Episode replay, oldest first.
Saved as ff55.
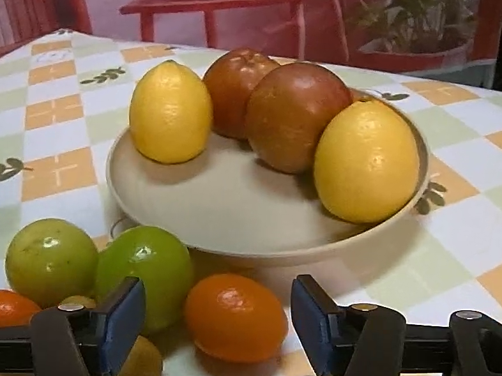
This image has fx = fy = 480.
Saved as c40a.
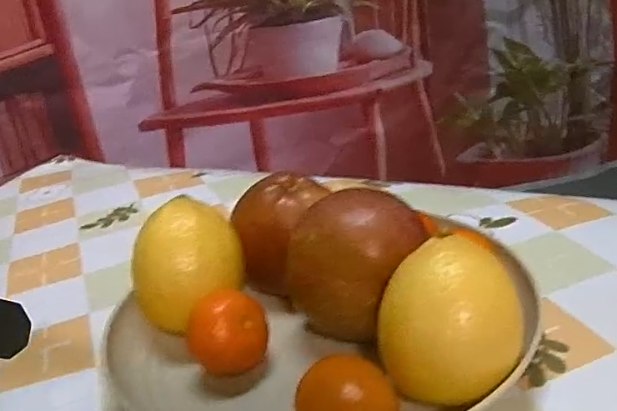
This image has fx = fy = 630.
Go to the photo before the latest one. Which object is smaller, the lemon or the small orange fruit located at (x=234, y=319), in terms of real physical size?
small orange fruit
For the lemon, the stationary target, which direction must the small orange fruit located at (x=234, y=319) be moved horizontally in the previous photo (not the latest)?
right
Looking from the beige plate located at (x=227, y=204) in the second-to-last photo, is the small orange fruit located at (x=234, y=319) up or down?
down
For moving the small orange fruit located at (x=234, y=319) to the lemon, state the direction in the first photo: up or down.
up
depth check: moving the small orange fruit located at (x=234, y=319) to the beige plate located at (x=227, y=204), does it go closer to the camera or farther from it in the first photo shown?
farther
